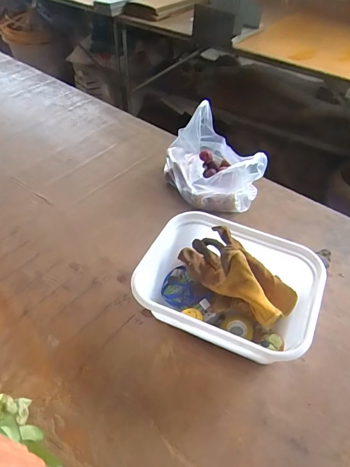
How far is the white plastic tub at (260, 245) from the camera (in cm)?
65.2
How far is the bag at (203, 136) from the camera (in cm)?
87.7
